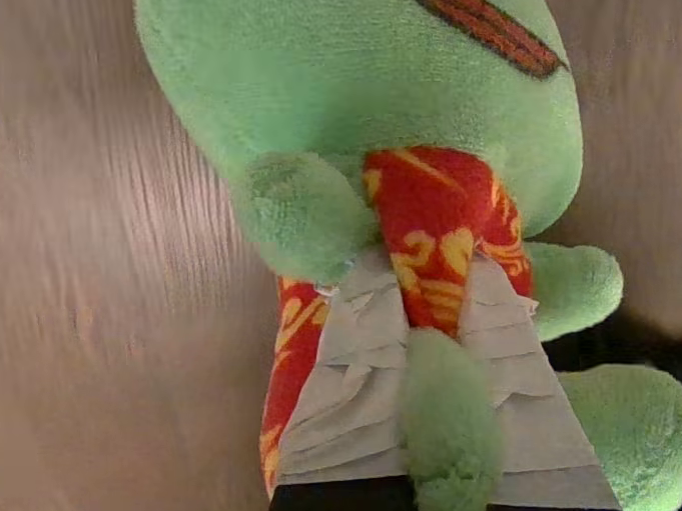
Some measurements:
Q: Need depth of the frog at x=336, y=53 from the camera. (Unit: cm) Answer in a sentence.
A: The camera sees the frog at x=336, y=53 at a depth of 12.7 cm.
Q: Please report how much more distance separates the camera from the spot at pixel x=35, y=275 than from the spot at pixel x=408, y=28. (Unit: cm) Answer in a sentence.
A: The difference in camera distance, the spot at pixel x=35, y=275 minus the spot at pixel x=408, y=28, is 33.8 cm.
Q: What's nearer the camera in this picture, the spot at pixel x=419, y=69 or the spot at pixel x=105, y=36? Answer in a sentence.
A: Between the spot at pixel x=419, y=69 and the spot at pixel x=105, y=36, the one that comes first in depth is the spot at pixel x=419, y=69.
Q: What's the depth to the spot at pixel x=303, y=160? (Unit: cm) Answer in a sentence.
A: The camera depth at the spot at pixel x=303, y=160 is 12.6 cm.
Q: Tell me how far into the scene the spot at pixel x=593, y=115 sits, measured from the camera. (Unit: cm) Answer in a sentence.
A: From the lens, the spot at pixel x=593, y=115 is about 60.4 cm away.
